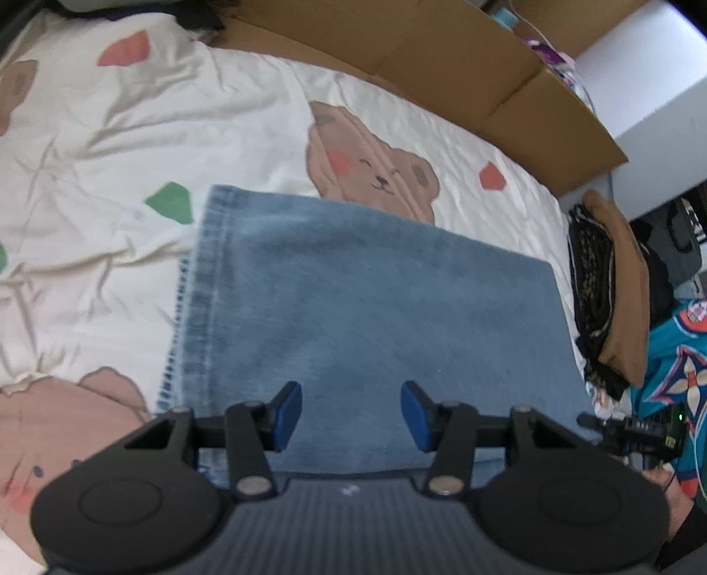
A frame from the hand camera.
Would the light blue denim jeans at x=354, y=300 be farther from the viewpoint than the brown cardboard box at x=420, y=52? nope
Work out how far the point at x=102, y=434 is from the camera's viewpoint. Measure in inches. 6.4
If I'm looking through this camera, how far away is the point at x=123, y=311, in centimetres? 19.3
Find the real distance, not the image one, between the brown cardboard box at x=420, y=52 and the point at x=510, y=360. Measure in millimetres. 437
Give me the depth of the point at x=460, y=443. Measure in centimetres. 7.5
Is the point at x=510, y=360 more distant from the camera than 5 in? yep
